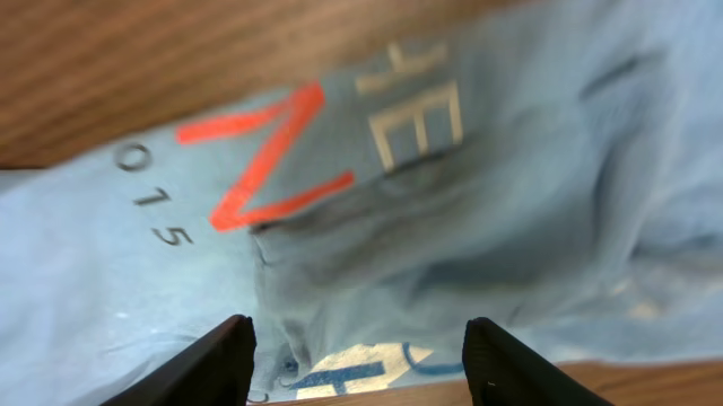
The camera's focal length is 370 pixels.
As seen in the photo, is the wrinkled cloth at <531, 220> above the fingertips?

Yes.

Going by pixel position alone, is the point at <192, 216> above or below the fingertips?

The point at <192, 216> appears above the fingertips in the image.

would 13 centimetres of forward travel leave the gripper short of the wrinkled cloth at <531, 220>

No

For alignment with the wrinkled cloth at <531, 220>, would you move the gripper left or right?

That's right.

